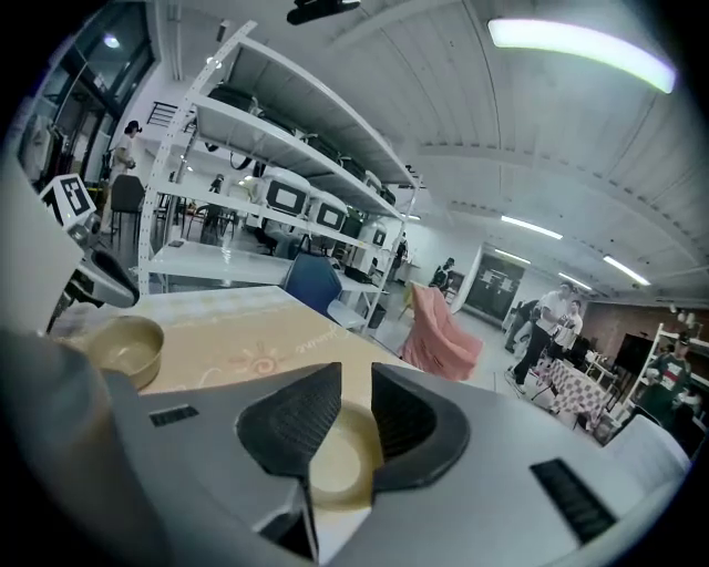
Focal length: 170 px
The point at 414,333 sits 47.8 inches from the camera.
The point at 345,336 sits 16.5 inches from the camera.
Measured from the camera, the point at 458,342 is 53.5 inches away.
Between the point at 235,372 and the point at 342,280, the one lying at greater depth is the point at 342,280.
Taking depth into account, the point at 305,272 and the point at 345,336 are 30.0 inches apart.
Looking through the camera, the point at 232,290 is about 16.5 inches away.
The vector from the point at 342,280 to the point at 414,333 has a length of 33.5 inches.
